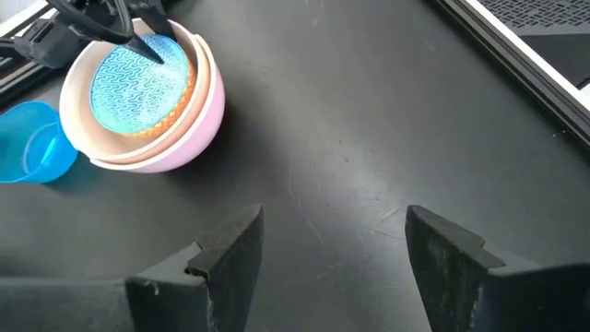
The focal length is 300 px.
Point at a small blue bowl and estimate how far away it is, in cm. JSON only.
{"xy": [32, 142], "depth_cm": 46.4}
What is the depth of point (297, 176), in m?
0.375
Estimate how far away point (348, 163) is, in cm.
36.7
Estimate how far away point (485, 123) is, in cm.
34.8
